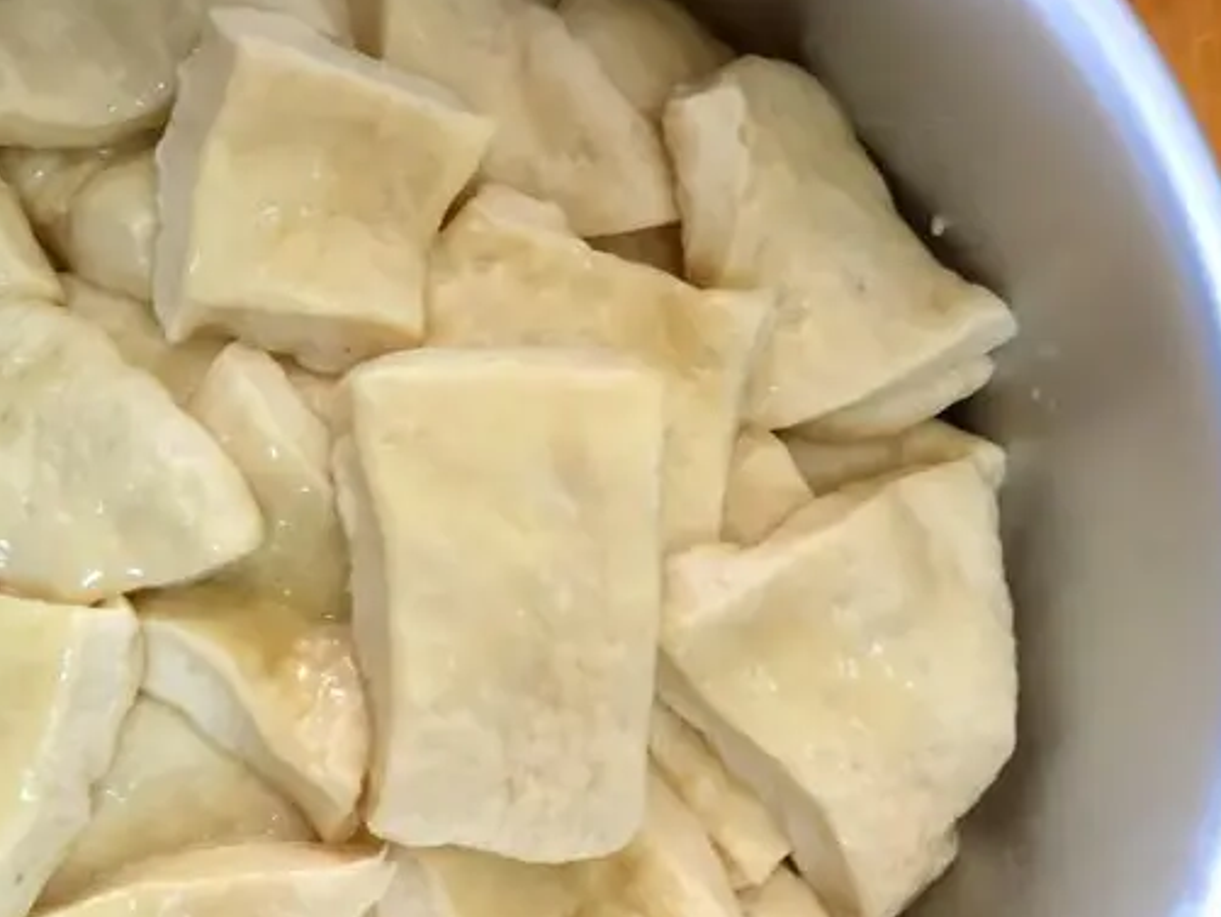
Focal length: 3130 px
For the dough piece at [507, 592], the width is 4.0 centimeters.
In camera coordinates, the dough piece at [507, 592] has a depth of 42.4 centimeters.
